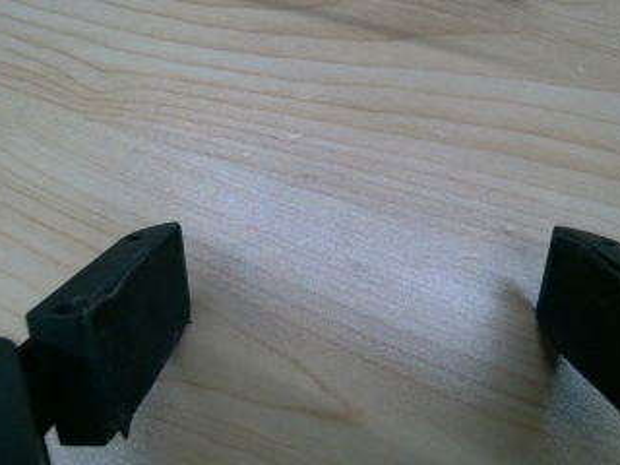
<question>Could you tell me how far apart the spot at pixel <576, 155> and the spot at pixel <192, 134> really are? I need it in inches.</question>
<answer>4.4 inches</answer>
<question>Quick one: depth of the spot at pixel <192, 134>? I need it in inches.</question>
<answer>4.9 inches</answer>
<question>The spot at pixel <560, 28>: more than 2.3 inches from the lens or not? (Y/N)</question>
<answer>Y</answer>
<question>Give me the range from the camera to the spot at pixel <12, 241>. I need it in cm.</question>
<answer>11.2 centimeters</answer>
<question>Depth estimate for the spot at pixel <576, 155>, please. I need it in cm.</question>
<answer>11.7 centimeters</answer>
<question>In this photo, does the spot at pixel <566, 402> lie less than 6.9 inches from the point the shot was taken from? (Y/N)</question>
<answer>Y</answer>
